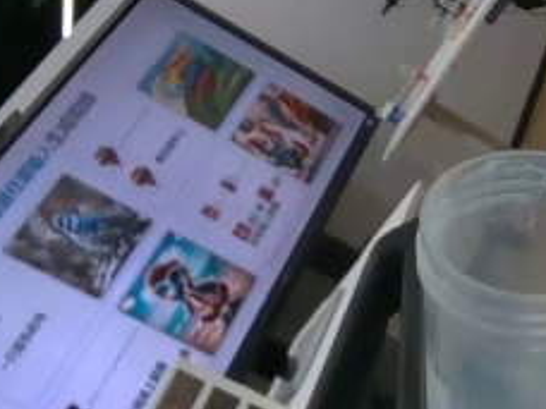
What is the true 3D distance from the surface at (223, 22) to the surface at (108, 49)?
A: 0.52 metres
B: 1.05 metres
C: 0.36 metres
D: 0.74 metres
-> A
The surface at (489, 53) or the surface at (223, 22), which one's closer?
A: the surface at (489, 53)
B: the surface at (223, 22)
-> B
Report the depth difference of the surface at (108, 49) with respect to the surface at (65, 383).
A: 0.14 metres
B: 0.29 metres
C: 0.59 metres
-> C
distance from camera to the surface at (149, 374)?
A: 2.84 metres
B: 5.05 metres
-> A
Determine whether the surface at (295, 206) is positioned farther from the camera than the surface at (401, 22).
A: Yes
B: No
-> B
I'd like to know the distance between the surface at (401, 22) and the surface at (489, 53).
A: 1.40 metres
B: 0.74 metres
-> B
